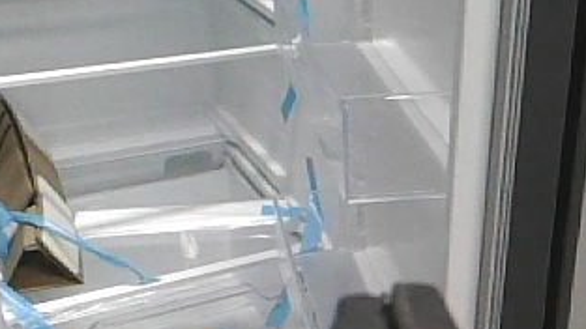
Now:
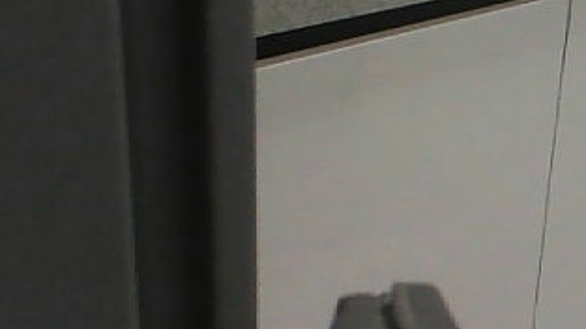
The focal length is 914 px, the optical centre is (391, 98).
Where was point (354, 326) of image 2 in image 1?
on the gripper
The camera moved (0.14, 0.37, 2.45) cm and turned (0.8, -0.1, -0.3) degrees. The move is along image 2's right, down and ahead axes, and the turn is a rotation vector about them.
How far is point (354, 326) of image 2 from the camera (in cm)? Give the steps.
Same point in image 1: it moves with the camera, so can't triangulate
Depth by eye ≈ 10.1 cm
